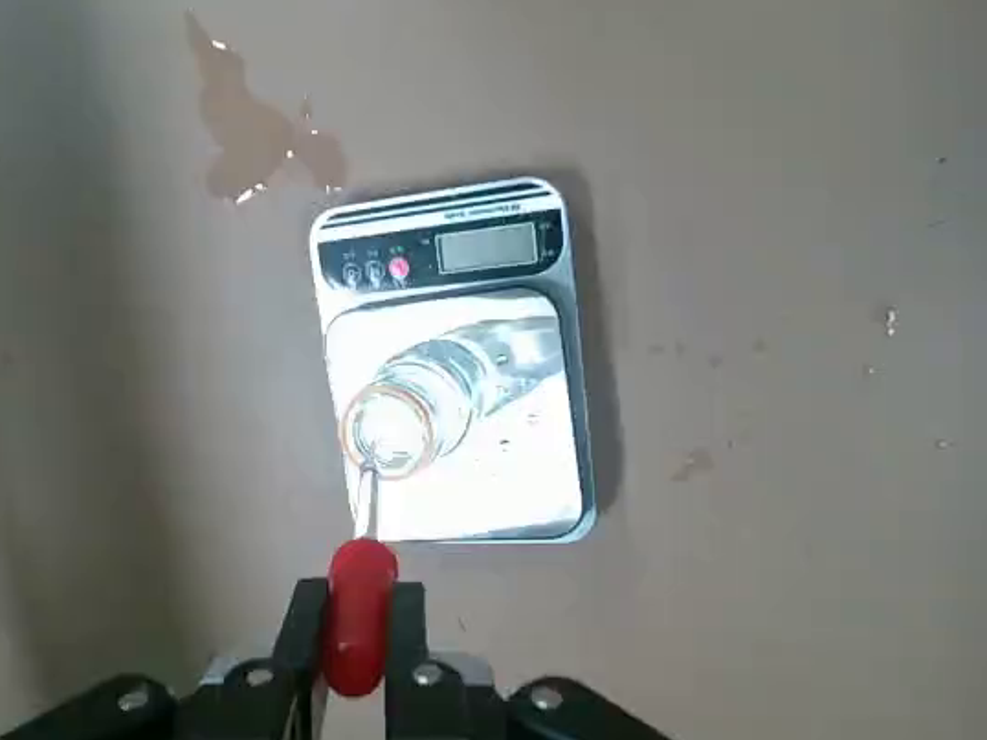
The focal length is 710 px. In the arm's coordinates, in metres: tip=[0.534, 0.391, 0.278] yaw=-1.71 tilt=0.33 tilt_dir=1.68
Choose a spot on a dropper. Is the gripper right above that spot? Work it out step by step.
Dropper: at (358, 630)
Going straight down, the gripper lands at: (529, 384)
Offset right in the image ≈ 0.006 m (measured in the arm's xy plane; from this camera angle, the point appears left of the landing spot)
Offset up in the image ≈ 0.008 m (measured in the arm's xy plane; from this camera angle, the point appears below the landing spot)
Image right, in the arm's axes = (cos(yaw), sin(yaw)) = (cos(-1.71), sin(-1.71)) = (-0.139, -0.990)
Image up, in the arm's axes = (-sin(yaw), cos(yaw)) = (0.990, -0.139)
Move = offset right * image right + offset up * image up = 0.006 * (-0.139, -0.990) + 0.008 * (0.990, -0.139) = (0.007, -0.007) m
Goal = tip + move = (0.534, 0.391) + (0.007, -0.007) = (0.541, 0.384) m
Distance to move = sqrt(0.007^2 + (-0.007)^2) = 0.010 m
Lined up (within 0.02 m)? 0.010 < 0.02, so yes
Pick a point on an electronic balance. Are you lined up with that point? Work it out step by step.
Electronic balance: at (520, 493)
Going straight down, the gripper lands at: (529, 384)
Offset right in the image ≈ -0.004 m
Offset up in the image ≈ -0.063 m
Image right, in the arm's axes = (cos(yaw), sin(yaw)) = (cos(-1.71), sin(-1.71)) = (-0.139, -0.990)
Image up, in the arm's axes = (-sin(yaw), cos(yaw)) = (0.990, -0.139)
Move = offset right * image right + offset up * image up = -0.004 * (-0.139, -0.990) + (-0.063) * (0.990, -0.139) = (-0.062, 0.013) m
Goal = tip + move = (0.534, 0.391) + (-0.062, 0.013) = (0.472, 0.404) m
Distance to move = sqrt((-0.062)^2 + 0.013^2) = 0.063 m
Lined up (within 0.02 m)? 0.063 >= 0.02, so no
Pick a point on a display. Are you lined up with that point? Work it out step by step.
Display: at (487, 250)
Going straight down, the gripper lands at: (529, 384)
Offset right in the image ≈ -0.026 m
Offset up in the image ≈ 0.070 m
Image right, in the arm's axes = (cos(yaw), sin(yaw)) = (cos(-1.71), sin(-1.71)) = (-0.139, -0.990)
Image up, in the arm's axes = (-sin(yaw), cos(yaw)) = (0.990, -0.139)
Move = offset right * image right + offset up * image up = -0.026 * (-0.139, -0.990) + 0.070 * (0.990, -0.139) = (0.073, 0.016) m
Goal = tip + move = (0.534, 0.391) + (0.073, 0.016) = (0.607, 0.407) m
Distance to move = sqrt(0.073^2 + 0.016^2) = 0.075 m
Lined up (within 0.02 m)? 0.075 >= 0.02, so no
